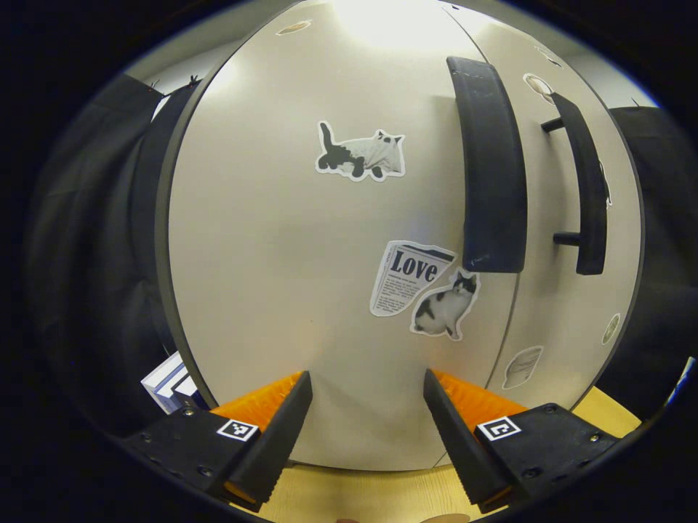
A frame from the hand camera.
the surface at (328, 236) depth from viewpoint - 12.8 cm
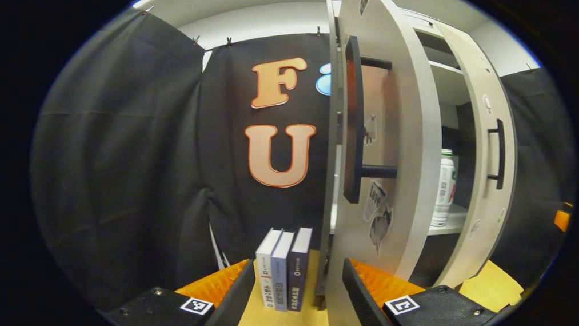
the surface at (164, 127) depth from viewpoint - 61.0 cm
